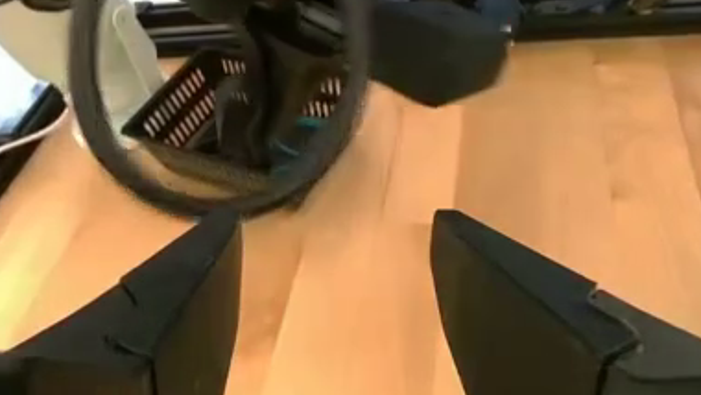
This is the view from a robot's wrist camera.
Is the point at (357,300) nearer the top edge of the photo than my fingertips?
No.

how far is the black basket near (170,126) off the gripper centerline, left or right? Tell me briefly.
Roughly 10.1 centimeters to the left.

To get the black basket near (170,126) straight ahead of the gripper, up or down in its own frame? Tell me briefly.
The gripper should go down.

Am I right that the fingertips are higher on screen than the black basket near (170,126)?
No.

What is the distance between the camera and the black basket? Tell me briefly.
The black basket sits about 48.7 centimeters away.

